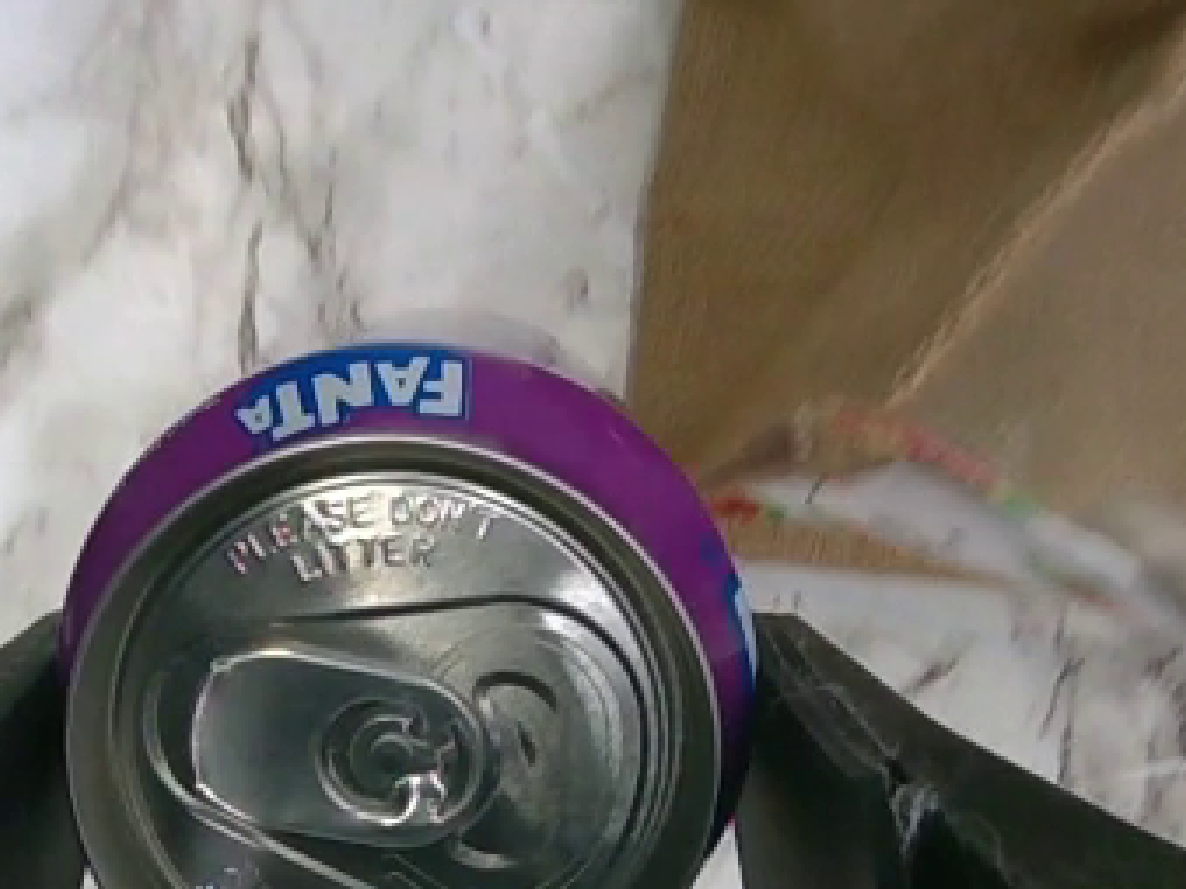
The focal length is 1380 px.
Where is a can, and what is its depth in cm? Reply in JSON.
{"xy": [411, 645], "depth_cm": 11.2}
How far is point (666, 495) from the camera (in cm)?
11.8
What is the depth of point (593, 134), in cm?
30.2
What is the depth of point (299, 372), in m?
0.12
